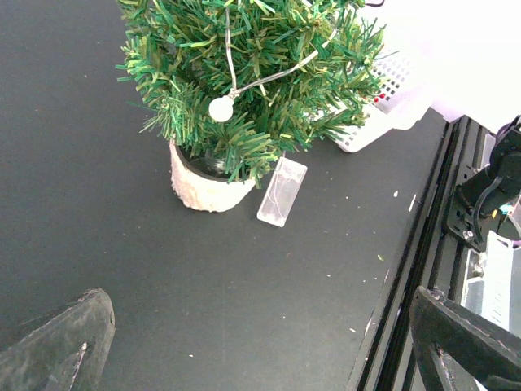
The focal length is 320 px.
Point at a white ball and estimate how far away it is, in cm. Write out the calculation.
Location: (221, 106)
Edges: (208, 108), (232, 108)
Span in pixels = 232 - 208 = 24 px
Physical span ~ 1.5 cm
Depth = focal length * physical span / span in pixels = 320 * 1.5 / 24 = 20.0 cm
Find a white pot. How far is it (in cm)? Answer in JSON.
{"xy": [201, 191], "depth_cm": 32.1}
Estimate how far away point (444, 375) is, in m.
0.08
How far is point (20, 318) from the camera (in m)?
0.25
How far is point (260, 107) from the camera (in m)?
0.24
